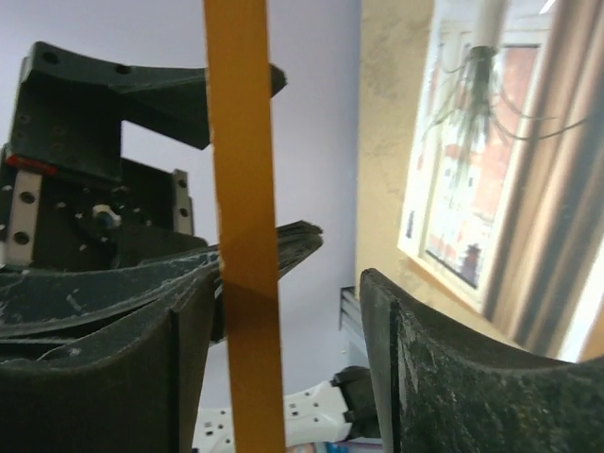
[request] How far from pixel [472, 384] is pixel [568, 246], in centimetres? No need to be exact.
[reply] Roughly 38 cm
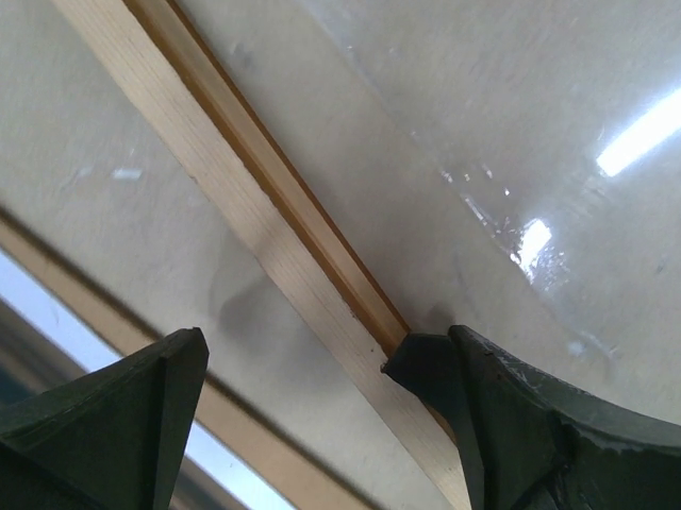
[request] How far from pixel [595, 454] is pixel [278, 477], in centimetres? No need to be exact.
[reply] Roughly 15 cm
